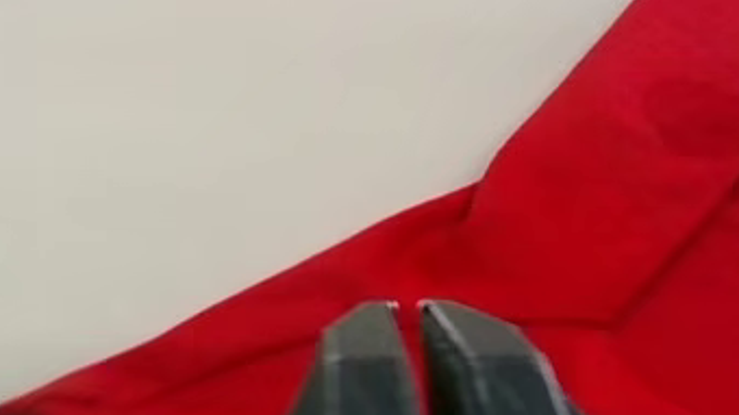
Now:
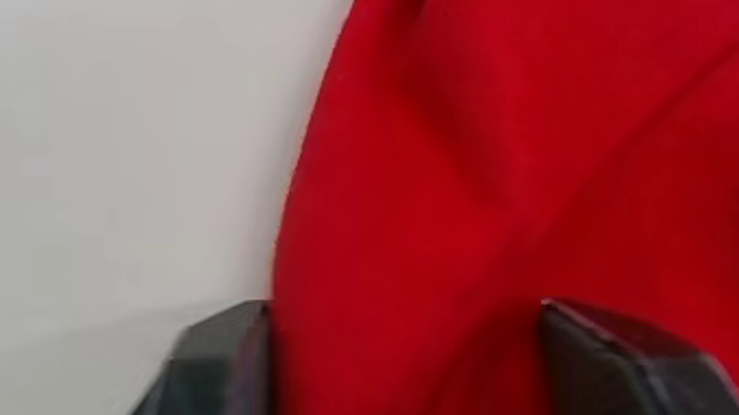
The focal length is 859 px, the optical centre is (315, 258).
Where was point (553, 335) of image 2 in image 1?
on the gripper
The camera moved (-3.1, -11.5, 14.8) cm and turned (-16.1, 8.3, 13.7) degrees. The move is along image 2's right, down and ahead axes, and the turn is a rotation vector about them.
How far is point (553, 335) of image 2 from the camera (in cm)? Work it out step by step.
In image 1: it moves with the camera, so can't triangulate
Depth ≈ 8.8 cm
